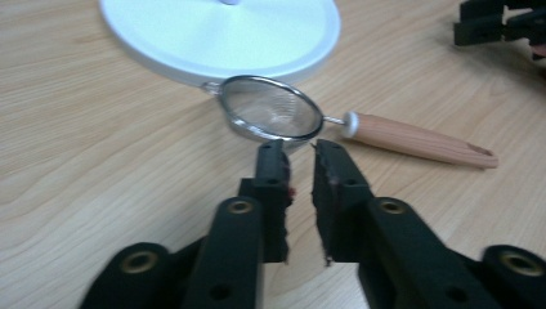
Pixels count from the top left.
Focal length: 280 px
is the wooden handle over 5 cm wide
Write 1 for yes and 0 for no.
0
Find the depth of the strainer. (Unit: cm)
Looks like 20.4 cm.
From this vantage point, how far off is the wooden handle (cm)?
Maybe 18.7 cm.
